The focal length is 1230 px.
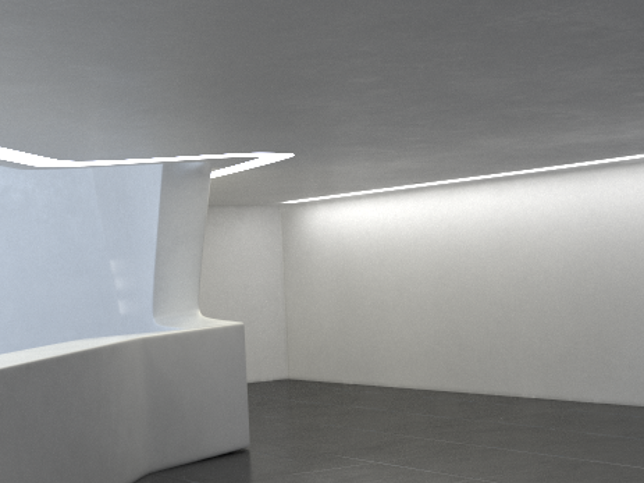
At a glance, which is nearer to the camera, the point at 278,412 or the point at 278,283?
the point at 278,412

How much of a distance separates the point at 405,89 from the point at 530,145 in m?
5.75

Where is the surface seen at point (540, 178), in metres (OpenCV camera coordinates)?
(3.69, -1.05, 21.41)

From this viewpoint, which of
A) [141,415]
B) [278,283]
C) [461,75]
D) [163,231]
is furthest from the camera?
[278,283]

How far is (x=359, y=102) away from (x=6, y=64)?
4.25m

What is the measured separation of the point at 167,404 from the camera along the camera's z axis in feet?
50.0

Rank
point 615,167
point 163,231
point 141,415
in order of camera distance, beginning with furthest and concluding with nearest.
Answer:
point 615,167, point 163,231, point 141,415

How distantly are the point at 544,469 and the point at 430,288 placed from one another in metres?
9.62

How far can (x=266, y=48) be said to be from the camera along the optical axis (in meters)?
8.23

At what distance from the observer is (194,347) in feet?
51.7

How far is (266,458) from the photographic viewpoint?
15.7 metres

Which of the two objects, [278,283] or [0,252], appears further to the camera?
[278,283]

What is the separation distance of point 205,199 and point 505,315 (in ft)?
22.9

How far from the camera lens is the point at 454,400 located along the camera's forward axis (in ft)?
71.4

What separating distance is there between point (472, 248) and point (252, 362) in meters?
6.40

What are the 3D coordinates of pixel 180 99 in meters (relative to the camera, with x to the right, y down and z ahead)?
(-1.16, -1.16, 10.09)

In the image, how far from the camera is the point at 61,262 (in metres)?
21.0

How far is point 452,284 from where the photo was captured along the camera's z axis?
23158 mm

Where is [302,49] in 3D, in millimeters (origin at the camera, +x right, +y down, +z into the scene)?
(-137, -1295, 8416)

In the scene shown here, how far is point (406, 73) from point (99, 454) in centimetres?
564

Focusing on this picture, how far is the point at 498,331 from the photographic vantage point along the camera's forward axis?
22.3 m

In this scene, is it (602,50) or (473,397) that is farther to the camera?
(473,397)

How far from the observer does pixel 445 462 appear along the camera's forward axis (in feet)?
48.9
